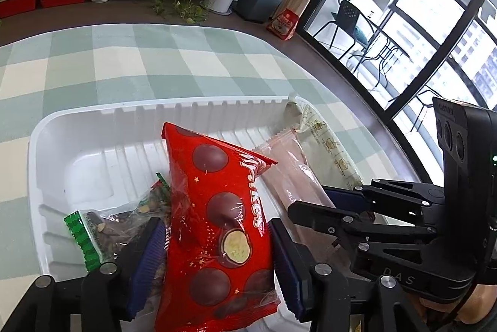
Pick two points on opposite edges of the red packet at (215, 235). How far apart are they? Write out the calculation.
True span ≈ 4.6 cm
Opposite edges: (171, 234), (269, 238)
Span in pixels = sqrt((269 - 171)^2 + (238 - 234)^2) = 98 px
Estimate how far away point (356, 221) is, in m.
0.13
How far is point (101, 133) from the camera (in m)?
0.15
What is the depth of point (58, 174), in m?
0.12
